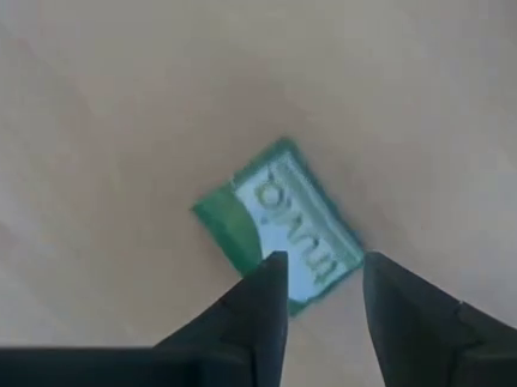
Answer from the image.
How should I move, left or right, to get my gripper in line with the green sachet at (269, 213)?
left

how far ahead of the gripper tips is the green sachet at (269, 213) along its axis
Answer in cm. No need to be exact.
3 centimeters

